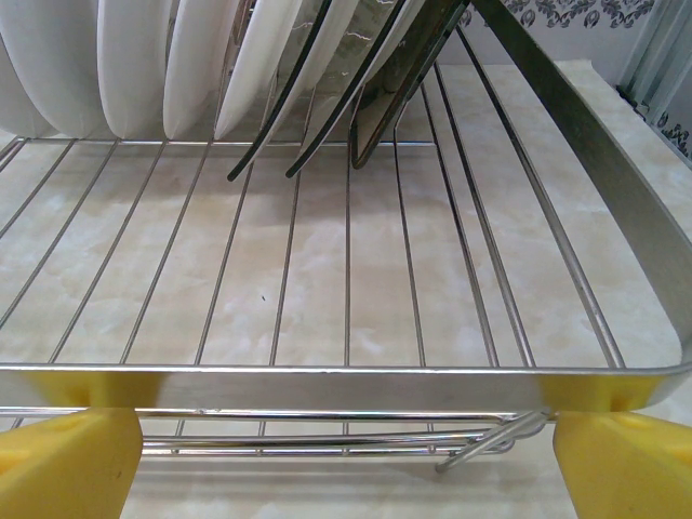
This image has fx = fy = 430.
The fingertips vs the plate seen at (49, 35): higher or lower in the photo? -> lower
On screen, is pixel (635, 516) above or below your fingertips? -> below
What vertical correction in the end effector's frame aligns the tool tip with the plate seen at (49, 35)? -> up: 8.3 cm
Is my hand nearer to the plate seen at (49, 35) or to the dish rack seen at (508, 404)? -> dish rack
